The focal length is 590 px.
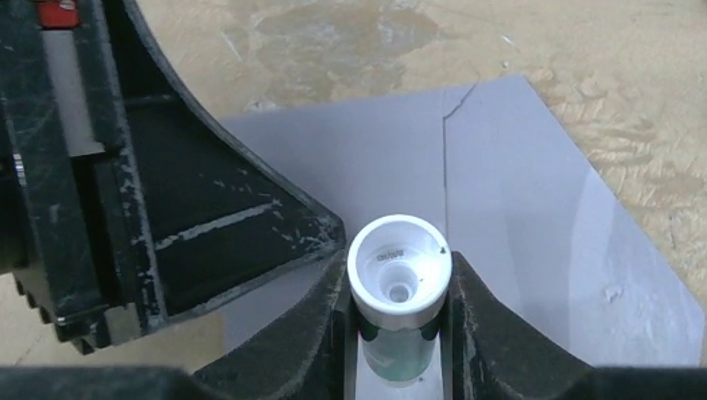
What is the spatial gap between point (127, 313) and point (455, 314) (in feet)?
0.26

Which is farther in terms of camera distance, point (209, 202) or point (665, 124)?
point (665, 124)

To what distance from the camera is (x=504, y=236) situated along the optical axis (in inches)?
8.70

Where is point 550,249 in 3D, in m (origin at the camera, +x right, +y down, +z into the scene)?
(0.075, 0.019, 0.216)

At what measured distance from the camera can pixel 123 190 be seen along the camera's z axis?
152 mm

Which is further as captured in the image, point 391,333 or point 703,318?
point 703,318

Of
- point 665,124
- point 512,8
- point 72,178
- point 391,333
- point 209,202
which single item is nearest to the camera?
point 391,333

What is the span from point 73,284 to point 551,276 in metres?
0.16

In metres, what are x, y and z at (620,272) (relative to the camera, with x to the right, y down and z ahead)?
(0.100, 0.027, 0.210)

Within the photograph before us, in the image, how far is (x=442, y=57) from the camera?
25.4cm

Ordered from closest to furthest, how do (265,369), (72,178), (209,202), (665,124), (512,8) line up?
1. (265,369)
2. (72,178)
3. (209,202)
4. (665,124)
5. (512,8)

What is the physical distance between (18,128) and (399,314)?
0.09m

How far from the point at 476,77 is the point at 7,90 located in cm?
17.5

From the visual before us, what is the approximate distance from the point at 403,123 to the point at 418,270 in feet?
0.46

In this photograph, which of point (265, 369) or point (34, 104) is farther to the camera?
point (34, 104)

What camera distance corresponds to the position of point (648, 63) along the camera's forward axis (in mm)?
238

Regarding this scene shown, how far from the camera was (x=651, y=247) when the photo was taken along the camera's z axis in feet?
0.69

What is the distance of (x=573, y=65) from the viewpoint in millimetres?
243

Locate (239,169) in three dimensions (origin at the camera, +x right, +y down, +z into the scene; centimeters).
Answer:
(-3.6, -1.0, 18.9)

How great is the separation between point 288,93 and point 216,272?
0.10 metres

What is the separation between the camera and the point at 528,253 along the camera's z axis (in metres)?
0.22

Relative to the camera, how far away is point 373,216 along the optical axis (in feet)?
0.76

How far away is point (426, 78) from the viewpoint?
251 millimetres
